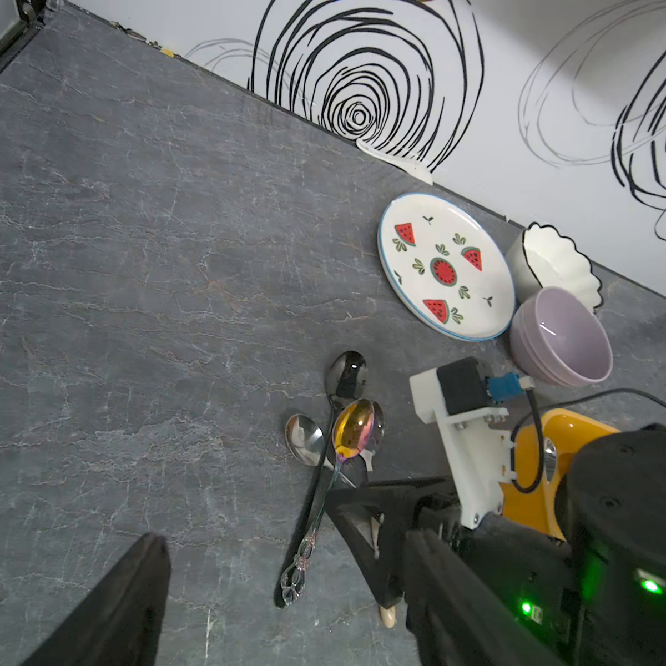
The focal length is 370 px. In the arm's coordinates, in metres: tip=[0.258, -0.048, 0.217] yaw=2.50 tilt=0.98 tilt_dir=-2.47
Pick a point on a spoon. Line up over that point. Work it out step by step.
Spoon: at (353, 426)
Where the gripper would land: (184, 541)
Offset right in the image ≈ 0.137 m
Offset up in the image ≈ 0.084 m
Image right, in the arm's axes = (cos(yaw), sin(yaw)) = (cos(2.50), sin(2.50)) = (-0.801, 0.598)
Image up, in the arm's axes = (-sin(yaw), cos(yaw)) = (-0.598, -0.801)
Move = offset right · image right + offset up · image up = 0.137 · (-0.801, 0.598) + 0.084 · (-0.598, -0.801) = (-0.160, 0.015) m
Target = tip + move = (0.258, -0.048) + (-0.160, 0.015) = (0.098, -0.033) m
Distance to move = √((-0.160)² + 0.015²) = 0.161 m
Lined up before the move (within 0.02 m)? 0.161 ≥ 0.02, so no
